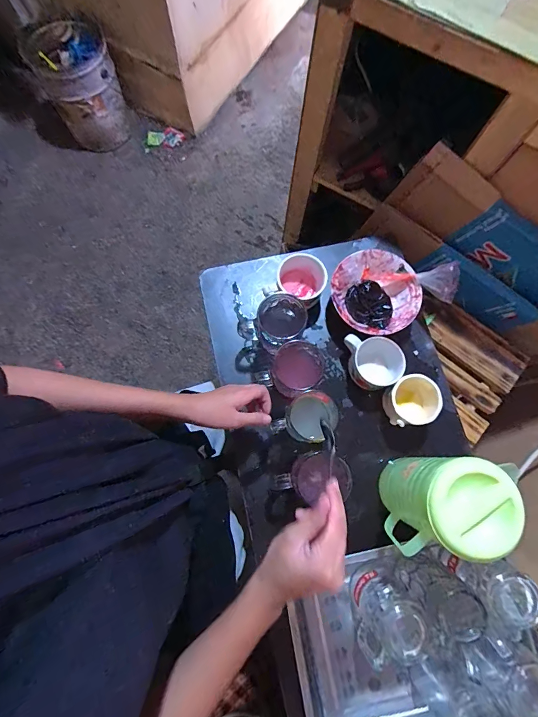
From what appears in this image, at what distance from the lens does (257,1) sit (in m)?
1.496

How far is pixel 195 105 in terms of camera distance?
59.18 inches

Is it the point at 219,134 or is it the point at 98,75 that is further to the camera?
the point at 219,134

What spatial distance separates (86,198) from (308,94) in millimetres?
1340

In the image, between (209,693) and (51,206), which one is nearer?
(209,693)

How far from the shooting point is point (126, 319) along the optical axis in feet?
4.617

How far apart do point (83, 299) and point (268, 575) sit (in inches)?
54.63

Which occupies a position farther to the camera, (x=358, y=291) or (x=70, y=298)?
(x=70, y=298)

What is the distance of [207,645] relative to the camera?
345 millimetres

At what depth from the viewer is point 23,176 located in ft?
5.188

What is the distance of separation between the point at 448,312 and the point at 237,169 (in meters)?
1.169

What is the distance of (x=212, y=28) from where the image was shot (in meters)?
1.378

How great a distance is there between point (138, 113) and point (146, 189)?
1.103 feet

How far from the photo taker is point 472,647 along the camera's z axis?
51.6 centimetres

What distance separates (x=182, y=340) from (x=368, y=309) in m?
0.920

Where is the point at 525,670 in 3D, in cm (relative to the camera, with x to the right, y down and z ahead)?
(31.6, 38.5, 44.0)

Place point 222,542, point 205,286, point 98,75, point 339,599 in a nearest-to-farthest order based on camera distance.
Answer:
1. point 222,542
2. point 339,599
3. point 205,286
4. point 98,75

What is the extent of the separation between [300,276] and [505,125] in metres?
0.364

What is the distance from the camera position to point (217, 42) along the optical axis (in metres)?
1.437

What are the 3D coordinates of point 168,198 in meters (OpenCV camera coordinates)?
(-0.430, -0.683, 1.522)

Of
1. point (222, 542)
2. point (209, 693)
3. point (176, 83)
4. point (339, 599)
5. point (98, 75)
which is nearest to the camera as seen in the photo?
point (209, 693)

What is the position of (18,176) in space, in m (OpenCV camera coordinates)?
(-1.105, -0.801, 1.576)

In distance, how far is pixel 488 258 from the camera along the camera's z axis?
2.240 ft
